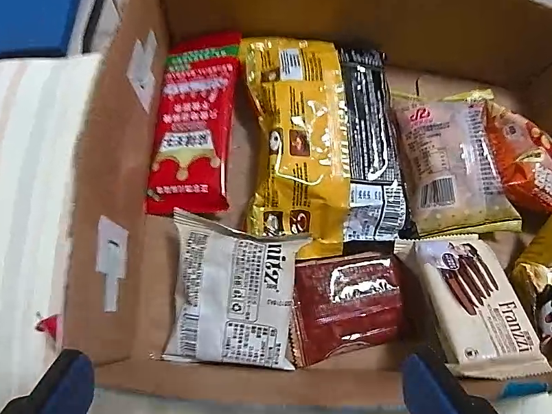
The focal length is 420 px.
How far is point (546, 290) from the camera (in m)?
0.218
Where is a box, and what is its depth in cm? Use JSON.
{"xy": [450, 32], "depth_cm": 26.0}
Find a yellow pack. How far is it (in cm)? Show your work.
Location: (294, 79)
Opposite edges: (259, 149), (348, 145)
Apparent span = √((348 − 259)² + (149 − 145)²) = 89 px
Real span ≈ 5.6 cm
Distance = focal length × real span / apparent span = 420 × 5.6 / 89 = 26.4 cm
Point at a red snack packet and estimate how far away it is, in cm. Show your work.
Location: (347, 302)
Opposite edges: (339, 258), (352, 349)
Apparent span = √((352 − 339)² + (349 − 258)²) = 92 px
Real span ≈ 5.9 cm
Distance = focal length × real span / apparent span = 420 × 5.9 / 92 = 26.9 cm
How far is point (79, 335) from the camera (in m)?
0.180
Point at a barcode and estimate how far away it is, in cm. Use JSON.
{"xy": [187, 327], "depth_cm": 24.1}
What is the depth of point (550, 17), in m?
0.216
